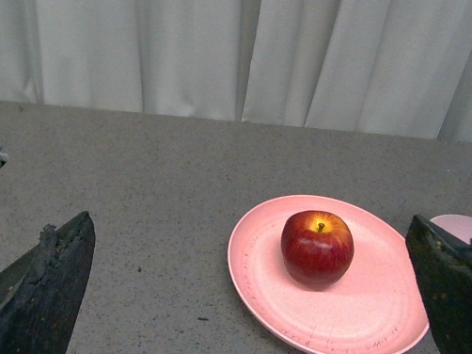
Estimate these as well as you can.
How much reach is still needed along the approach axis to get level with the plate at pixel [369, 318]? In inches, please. Roughly 6.9 inches.
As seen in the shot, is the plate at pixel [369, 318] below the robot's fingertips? Yes.
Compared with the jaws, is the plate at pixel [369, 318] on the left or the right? Right, that's it.
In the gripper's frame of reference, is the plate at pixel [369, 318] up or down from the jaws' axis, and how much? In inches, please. Move 10.9 inches down.
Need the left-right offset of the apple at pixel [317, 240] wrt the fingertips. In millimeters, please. My estimate is 98 millimeters right.
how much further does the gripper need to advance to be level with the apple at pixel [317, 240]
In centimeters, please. Looks like 21.2 centimeters.
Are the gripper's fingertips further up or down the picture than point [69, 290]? The gripper's fingertips are further up in the picture.
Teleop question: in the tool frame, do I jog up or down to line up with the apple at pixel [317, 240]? Shift down.
